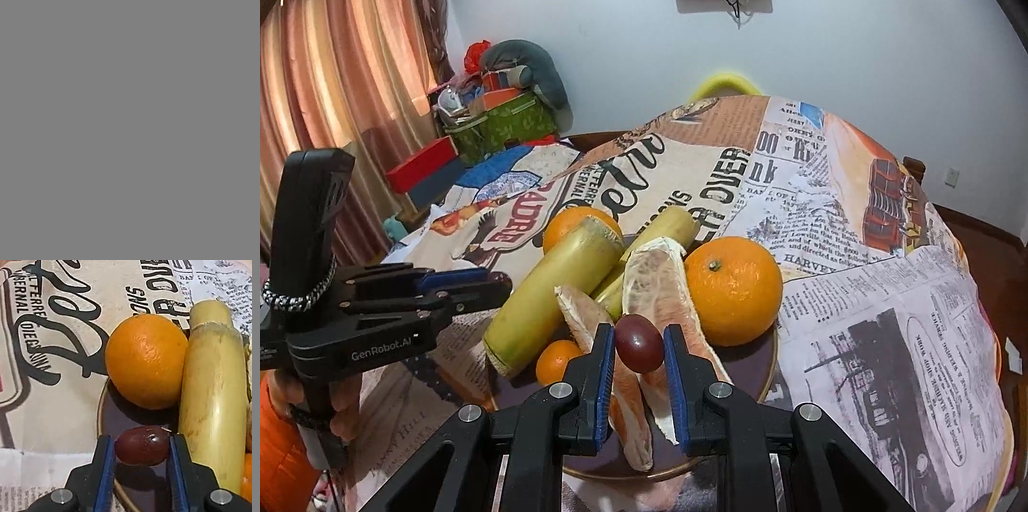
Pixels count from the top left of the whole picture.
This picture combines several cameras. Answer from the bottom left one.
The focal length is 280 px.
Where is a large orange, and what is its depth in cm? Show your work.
Location: (146, 362)
Endpoints: (137, 406), (152, 314)
Size in pixels = √((152 − 137)² + (406 − 314)²) = 93 px
Actual size ≈ 5.7 cm
Depth = focal length × actual size / size in pixels = 280 × 5.7 / 93 = 17.2 cm
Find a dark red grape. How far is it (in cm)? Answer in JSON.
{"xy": [141, 445], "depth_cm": 11.8}
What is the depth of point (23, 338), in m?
0.229
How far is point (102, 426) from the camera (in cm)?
16.4
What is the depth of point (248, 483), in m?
0.136
